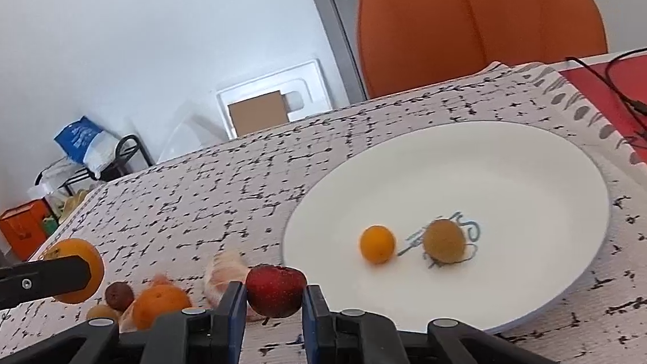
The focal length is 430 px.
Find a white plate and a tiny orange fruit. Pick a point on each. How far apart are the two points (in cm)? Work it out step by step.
White plate: pixel (524, 156), depth ≈ 26.7 cm
Tiny orange fruit: pixel (377, 243), depth ≈ 26.1 cm
Difference in the image plane ≈ 12.6 cm
Depth difference = 26.7 - 26.1 = 0.6 cm
Distance = √(difference in the image plane² + depth difference²) = √(12.6² + 0.6²) = 12.6 cm
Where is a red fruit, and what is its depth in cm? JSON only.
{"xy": [275, 291], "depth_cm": 13.3}
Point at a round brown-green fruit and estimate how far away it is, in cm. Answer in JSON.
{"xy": [443, 240], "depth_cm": 23.6}
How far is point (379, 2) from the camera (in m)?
0.682
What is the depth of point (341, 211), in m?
0.309
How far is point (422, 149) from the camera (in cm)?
32.3
